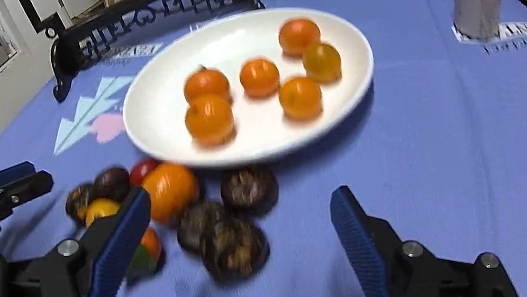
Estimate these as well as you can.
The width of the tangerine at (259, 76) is 37 millimetres.
